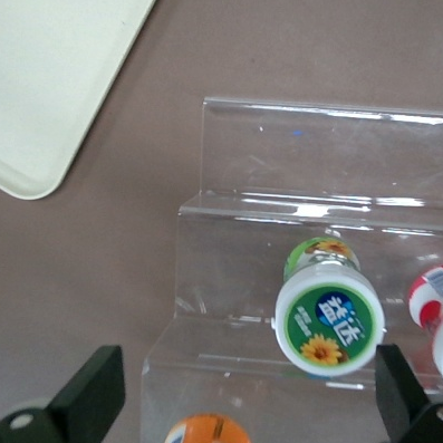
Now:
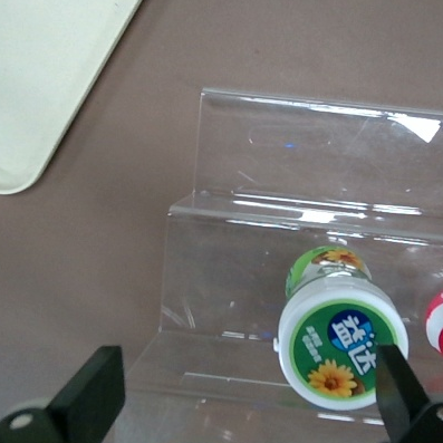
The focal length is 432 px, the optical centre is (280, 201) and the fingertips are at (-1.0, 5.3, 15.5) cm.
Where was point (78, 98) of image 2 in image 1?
[93, 110]
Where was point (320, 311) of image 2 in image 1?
[309, 294]
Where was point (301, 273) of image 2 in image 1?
[296, 262]
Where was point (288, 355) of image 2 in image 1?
[283, 331]
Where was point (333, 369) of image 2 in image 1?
[321, 342]
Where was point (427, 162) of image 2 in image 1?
[412, 157]
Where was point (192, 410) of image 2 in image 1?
[206, 381]
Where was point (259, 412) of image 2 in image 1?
[262, 381]
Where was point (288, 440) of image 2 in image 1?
[287, 403]
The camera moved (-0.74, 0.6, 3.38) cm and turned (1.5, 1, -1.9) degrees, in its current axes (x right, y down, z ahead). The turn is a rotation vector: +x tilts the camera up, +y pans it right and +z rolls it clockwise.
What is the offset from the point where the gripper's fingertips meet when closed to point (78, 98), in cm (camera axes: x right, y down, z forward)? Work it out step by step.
In image 1: (93, 110)
Lens distortion: small
Without the rotation = (93, 110) rotated by (-1.5, -1, 1.9) degrees = (88, 115)
Shift in y = 115 - 98 = 17 px
Pixels from centre = 115 - 201 = -86 px
Depth = (focal length × move down - pixels from centre × move ahead) / shift = (432 × 0.6 - (-86) × 3.38) / 17 = (259.2 - (-290.68)) / 17 = 549.88 / 17 = 32.3 cm
Right of the camera ≈ -15.3 cm
Down from the camera ≈ -7.8 cm
From the fingertips = (right, down, depth) - fingertips = (-15.3, -7.8, 32.3) - (-1.0, 5.3, 15.5) = (-14.3, -13.1, 16.8) cm
Is that point where the fingertips would close? no
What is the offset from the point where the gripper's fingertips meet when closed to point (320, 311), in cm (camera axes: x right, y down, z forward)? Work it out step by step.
In image 1: (309, 294)
Lens distortion: small
Without the rotation = (309, 294) rotated by (-1.5, -1, 1.9) degrees = (298, 307)
Shift in x = 298 - 320 = -22 px
Pixels from centre = 298 - 280 = 18 px
Depth = (focal length × move right - pixels from centre × move ahead) / shift = (432 × (-0.74) - 18 × 3.38) / (-22) = (-319.68 - 60.84) / (-22) = -380.52 / (-22) = 17.3 cm
Right of the camera = (x - centre x) × depth / focal length = (320 - 280) × 17.3 / 432 = 1.6 cm
Down from the camera = (y - centre y) × depth / focal length = (311 - 201) × 17.3 / 432 = 4.4 cm
From the fingertips = (right, down, depth) - fingertips = (1.6, 4.4, 17.3) - (-1.0, 5.3, 15.5) = (2.6, -0.9, 1.8) cm
Is that point where the fingertips would close? no
